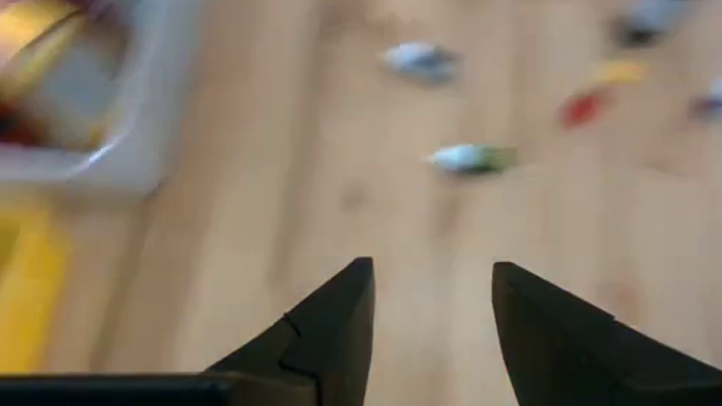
- Before grasping the yellow bin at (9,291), should you move the gripper right? Reply YES or NO.
- NO
- Along the tool's pointing axis, how far past the tip is the yellow bin?
- 0.111 meters
